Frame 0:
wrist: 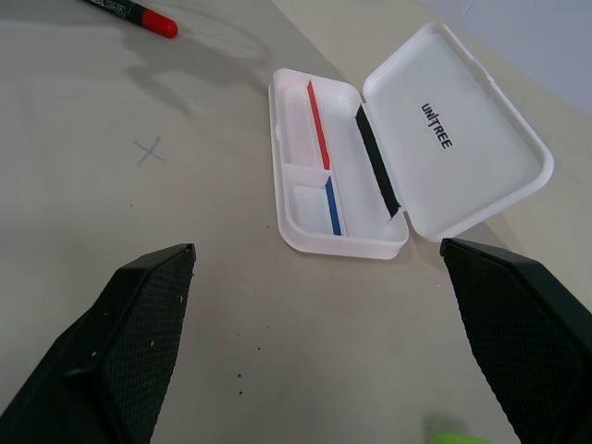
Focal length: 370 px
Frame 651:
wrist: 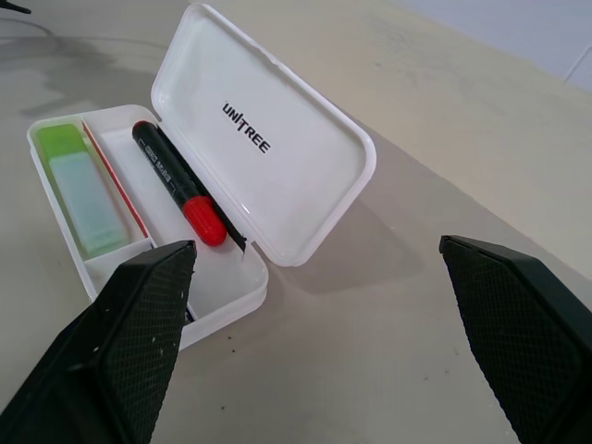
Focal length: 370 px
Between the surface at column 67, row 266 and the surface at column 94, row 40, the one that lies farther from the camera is the surface at column 94, row 40.
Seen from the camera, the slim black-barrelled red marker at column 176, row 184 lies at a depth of 9.1 inches.
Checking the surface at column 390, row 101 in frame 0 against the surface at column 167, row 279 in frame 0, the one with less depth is the surface at column 167, row 279 in frame 0.
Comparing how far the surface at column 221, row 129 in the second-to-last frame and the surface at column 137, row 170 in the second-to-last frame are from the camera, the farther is the surface at column 221, row 129 in the second-to-last frame.
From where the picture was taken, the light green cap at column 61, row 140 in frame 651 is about 9.2 inches away.
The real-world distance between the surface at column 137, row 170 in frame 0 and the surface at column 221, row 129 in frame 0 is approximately 3.0 inches.
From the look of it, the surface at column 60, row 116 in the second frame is 10.7 inches from the camera.
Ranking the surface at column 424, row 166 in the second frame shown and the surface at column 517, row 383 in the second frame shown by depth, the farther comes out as the surface at column 424, row 166 in the second frame shown.
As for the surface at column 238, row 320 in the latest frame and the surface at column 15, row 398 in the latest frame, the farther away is the surface at column 238, row 320 in the latest frame.
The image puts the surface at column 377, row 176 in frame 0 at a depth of 11.2 inches.
